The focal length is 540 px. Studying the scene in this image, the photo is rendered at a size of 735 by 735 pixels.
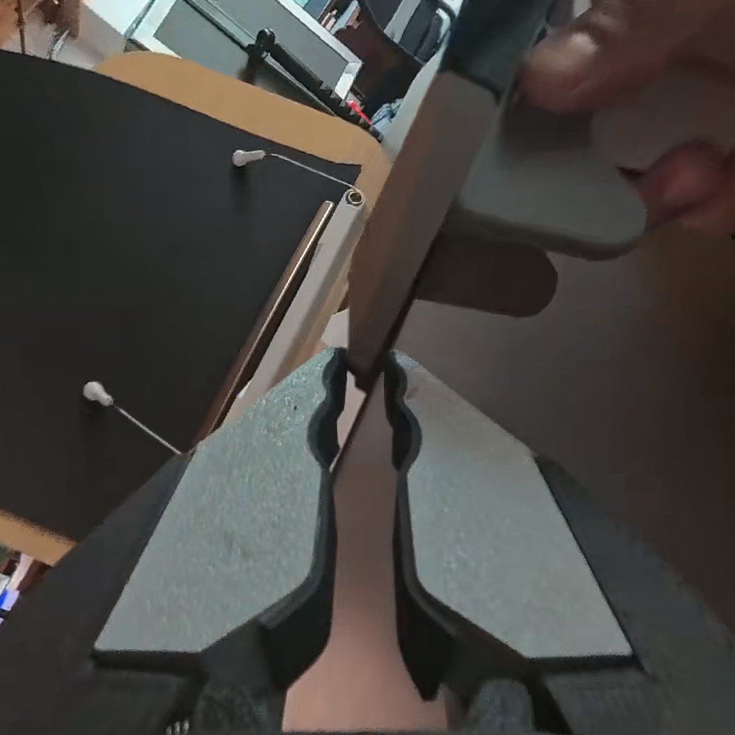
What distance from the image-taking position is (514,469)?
0.299ft

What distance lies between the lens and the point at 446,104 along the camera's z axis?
0.389 feet

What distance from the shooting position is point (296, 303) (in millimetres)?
317

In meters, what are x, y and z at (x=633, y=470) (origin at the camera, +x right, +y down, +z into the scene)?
(0.097, 0.038, 0.193)

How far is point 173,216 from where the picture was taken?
357mm

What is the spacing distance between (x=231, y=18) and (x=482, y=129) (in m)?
0.931

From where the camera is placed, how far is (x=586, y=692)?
2.29 inches

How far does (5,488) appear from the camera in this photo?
0.284 metres

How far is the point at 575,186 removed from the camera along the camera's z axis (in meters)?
0.130

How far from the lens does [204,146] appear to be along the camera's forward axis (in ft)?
1.252

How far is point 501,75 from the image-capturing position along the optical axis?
0.389 feet

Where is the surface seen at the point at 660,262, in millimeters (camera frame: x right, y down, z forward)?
(129, -45, 240)

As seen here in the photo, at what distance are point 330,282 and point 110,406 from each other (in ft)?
0.484

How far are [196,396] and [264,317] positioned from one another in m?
0.062

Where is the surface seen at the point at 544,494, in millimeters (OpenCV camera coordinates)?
(29, 21, 86)
